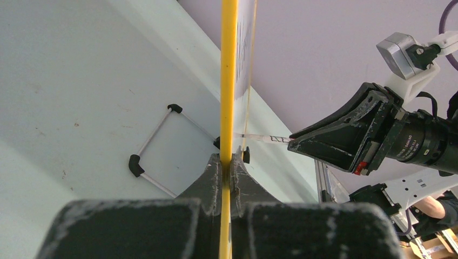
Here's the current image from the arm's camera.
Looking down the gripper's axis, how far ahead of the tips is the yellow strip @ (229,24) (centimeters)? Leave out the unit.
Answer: 0.6
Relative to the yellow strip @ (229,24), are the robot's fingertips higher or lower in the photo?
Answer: lower
